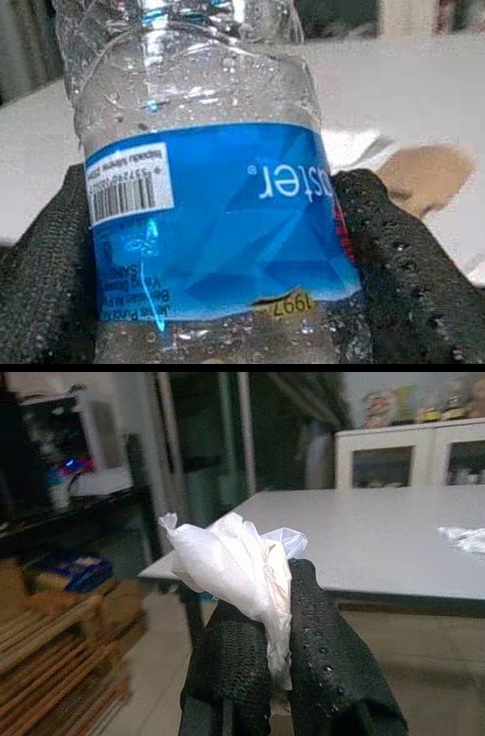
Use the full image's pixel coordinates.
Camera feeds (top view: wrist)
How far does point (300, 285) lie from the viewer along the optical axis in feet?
0.238

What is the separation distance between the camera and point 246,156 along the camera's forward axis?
71 mm

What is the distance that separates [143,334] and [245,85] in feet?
0.127

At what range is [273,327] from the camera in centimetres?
7.1

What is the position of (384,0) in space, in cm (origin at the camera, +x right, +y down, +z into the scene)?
(31.3, -40.5, 113.2)

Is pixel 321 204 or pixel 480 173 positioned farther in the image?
pixel 480 173

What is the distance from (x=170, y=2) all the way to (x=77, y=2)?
0.017 metres

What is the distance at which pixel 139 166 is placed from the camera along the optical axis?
0.069 m

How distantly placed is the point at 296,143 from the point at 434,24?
1192mm

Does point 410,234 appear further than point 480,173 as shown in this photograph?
No

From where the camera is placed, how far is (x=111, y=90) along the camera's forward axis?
7.6cm

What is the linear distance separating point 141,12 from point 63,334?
49mm

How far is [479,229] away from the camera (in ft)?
1.293

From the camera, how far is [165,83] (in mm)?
74

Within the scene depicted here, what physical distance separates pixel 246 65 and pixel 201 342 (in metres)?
0.041

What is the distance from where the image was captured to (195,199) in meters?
0.068

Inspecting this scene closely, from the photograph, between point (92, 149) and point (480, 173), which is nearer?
point (92, 149)

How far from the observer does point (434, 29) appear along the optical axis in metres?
1.147

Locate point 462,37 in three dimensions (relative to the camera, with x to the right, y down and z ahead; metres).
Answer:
(0.390, -0.260, 0.931)

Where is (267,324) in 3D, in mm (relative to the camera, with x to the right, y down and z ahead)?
(3, 19, 70)

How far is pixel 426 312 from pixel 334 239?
0.017m
